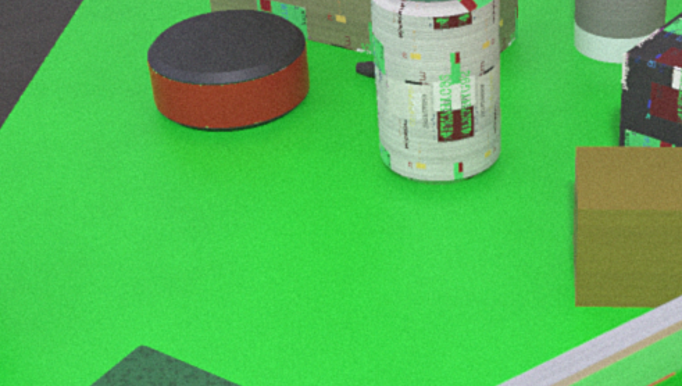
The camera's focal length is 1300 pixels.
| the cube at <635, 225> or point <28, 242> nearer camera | the cube at <635, 225> |
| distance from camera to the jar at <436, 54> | 0.587 meters |
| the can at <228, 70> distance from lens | 0.672 meters |
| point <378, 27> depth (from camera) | 0.598 meters |
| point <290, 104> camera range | 0.694 meters |
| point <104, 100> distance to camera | 0.729 meters |
